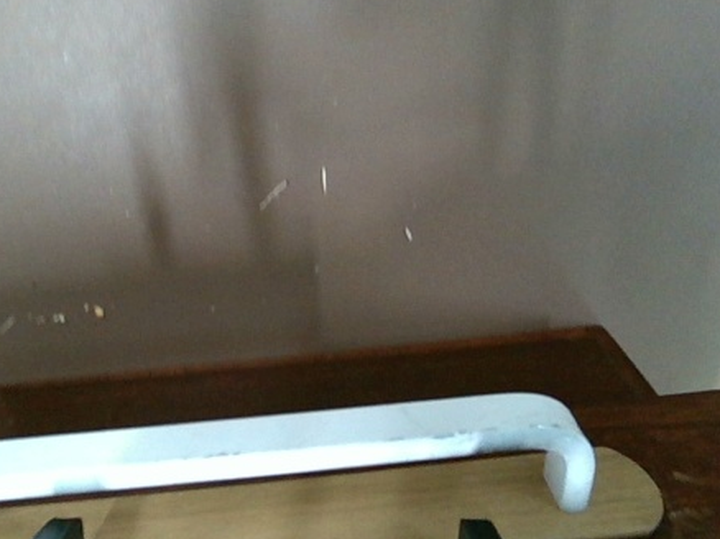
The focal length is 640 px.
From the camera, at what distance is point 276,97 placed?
25.6 cm

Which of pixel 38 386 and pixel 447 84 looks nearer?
pixel 447 84

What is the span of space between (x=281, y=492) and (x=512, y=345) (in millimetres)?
174

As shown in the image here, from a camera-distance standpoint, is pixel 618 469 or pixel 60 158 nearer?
pixel 618 469

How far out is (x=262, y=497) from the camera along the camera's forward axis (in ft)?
0.580

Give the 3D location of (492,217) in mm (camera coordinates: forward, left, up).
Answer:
(296, -60, 23)

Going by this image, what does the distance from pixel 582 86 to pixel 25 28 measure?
220 millimetres

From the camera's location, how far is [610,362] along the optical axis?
30.7 centimetres

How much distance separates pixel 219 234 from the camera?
0.281 meters

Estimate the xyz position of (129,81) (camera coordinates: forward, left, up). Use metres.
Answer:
(0.244, 0.090, 0.073)

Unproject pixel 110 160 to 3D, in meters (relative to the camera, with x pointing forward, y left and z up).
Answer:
(0.258, 0.103, 0.045)

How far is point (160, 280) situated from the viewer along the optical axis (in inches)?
11.35

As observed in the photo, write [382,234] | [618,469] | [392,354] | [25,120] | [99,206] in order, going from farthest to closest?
[392,354] → [382,234] → [99,206] → [25,120] → [618,469]

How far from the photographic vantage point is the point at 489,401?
17.1 cm

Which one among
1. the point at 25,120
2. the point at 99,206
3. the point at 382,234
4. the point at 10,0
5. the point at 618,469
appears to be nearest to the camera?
the point at 618,469

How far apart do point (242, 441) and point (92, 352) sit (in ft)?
0.590

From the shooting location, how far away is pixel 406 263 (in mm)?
302

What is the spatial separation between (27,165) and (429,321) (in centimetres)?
19.6

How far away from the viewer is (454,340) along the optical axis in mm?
325

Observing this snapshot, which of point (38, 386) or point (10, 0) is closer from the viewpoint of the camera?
point (10, 0)

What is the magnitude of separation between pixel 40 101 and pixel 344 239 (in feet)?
0.452

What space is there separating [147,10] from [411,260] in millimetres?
154

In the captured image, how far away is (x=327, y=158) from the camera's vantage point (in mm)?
271
